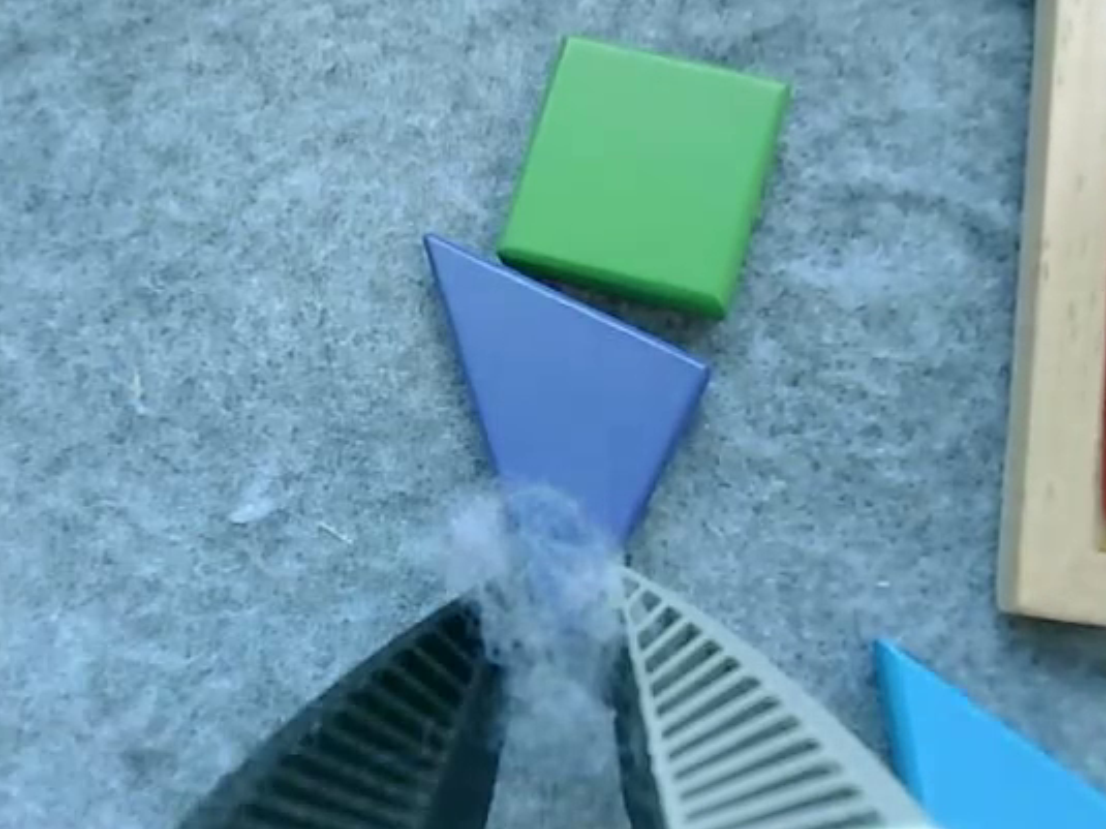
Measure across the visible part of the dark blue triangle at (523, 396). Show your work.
Physical span ≈ 2.6 cm
Edges: (491, 462), (572, 300)
Apparent span = √((572 - 491)² + (462 - 300)²) = 181 px
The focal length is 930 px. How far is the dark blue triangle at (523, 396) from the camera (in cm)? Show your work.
Distance = focal length · physical span / apparent span = 930 · 2.6 / 181 = 13.4 cm
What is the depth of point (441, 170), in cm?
14.6
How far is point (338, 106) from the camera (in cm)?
14.9
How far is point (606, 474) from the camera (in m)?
0.129
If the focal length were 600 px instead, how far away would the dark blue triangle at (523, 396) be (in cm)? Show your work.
Distance = focal length · physical span / apparent span = 600 · 2.6 / 181 = 8.6 cm
